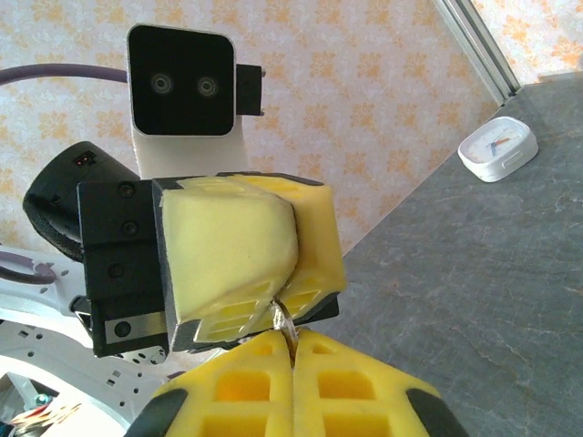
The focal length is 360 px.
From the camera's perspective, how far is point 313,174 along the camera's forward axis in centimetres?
71.8

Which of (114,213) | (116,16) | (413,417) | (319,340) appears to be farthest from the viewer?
(116,16)

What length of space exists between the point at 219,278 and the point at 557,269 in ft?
1.306

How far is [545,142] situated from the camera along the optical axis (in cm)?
50.7

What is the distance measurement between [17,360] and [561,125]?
737 millimetres

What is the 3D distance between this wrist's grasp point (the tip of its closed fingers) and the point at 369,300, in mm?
464

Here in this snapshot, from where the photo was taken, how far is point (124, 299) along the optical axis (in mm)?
138

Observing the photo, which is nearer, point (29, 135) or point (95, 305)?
point (95, 305)

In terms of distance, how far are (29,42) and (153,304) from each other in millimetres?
662

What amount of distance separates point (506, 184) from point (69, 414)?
0.988 meters

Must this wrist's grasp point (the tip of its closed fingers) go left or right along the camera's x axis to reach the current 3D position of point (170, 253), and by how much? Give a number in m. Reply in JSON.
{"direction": "left", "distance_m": 0.030}

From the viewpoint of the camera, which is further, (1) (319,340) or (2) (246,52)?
(2) (246,52)

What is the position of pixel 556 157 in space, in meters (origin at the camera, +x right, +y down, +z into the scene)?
(0.347, -0.077, 0.469)

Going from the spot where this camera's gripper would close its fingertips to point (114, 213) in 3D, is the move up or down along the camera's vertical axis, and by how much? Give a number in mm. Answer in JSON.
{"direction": "up", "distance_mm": 36}

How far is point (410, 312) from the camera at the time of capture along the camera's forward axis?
458mm

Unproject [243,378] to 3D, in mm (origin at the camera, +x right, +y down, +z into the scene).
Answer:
(-10, 33, 71)

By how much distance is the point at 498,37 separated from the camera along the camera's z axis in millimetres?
665

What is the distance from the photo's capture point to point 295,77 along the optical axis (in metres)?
0.665

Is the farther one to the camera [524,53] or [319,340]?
[524,53]

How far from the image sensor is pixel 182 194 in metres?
0.088

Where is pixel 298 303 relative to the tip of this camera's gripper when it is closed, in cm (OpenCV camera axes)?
(0.0, -1.1, 0.4)

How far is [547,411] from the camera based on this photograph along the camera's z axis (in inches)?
10.99

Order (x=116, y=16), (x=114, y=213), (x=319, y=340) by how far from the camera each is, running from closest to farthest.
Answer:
(x=319, y=340) → (x=114, y=213) → (x=116, y=16)

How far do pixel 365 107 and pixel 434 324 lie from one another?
0.445 m

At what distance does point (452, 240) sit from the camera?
0.498 metres

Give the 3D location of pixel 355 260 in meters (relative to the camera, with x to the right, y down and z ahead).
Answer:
(0.109, 0.082, 0.643)

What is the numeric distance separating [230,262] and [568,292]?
37.7 centimetres
